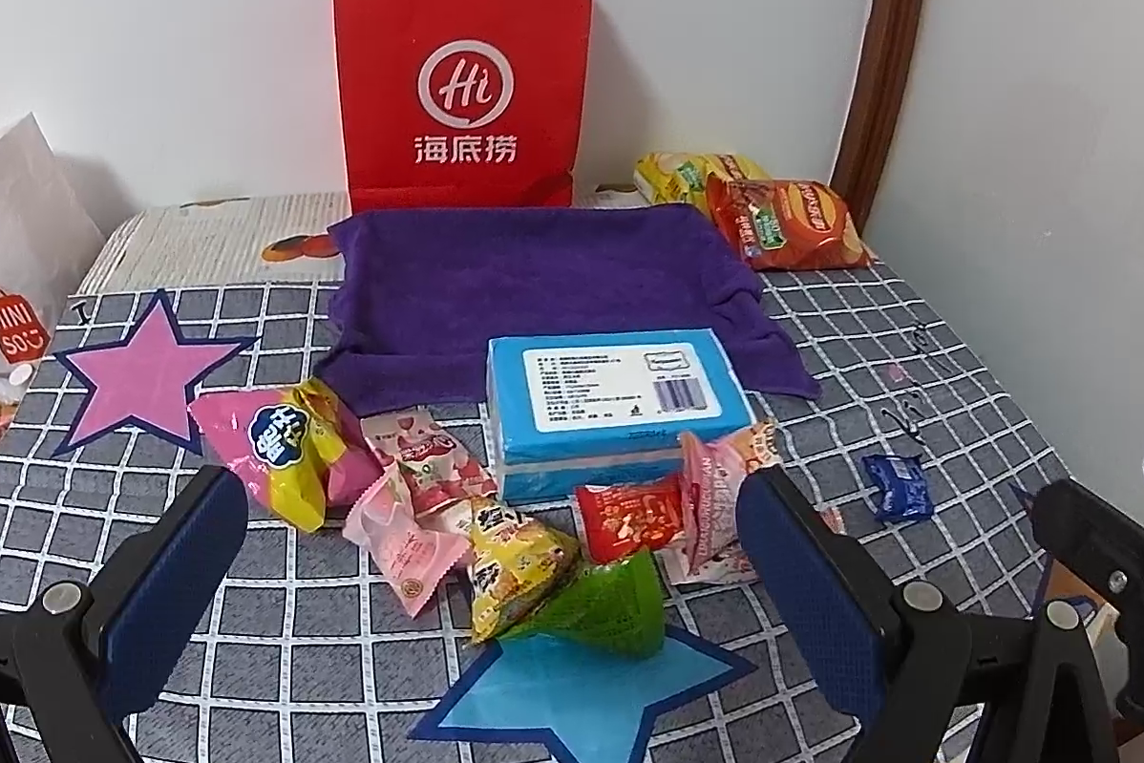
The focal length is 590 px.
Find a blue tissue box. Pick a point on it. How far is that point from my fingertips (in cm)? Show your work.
Where the fingertips would meet: at (492, 457), depth ≈ 13.1 cm
Blue tissue box: at (580, 409), depth ≈ 33.2 cm
Forward = object depth - fingertip depth = 33.2 - 13.1 = 20.1 cm
Right of the fingertips ≈ 5.0 cm
Down from the fingertips ≈ 2.6 cm
Distance = √(forward² + right² + down²) = √(20.1² + 5.0² + 2.6²) = 20.9 cm
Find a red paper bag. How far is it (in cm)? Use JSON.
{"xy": [463, 52], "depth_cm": 47.9}
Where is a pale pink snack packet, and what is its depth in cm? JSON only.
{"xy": [410, 556], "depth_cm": 27.8}
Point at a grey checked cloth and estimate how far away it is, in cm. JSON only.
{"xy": [277, 741], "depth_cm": 20.9}
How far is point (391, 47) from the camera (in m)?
0.47
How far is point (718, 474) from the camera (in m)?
0.28
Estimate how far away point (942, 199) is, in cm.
60.6
